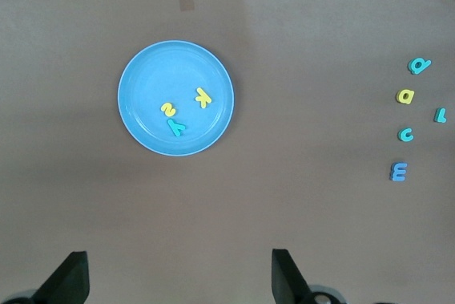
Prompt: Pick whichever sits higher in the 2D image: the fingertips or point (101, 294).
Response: the fingertips

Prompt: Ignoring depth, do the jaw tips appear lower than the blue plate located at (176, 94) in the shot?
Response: yes

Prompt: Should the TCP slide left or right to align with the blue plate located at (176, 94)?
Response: left

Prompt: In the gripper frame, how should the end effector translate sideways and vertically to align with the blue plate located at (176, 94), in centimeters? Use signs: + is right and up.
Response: (-3.3, 10.5)

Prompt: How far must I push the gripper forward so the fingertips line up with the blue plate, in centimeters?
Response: 39.1

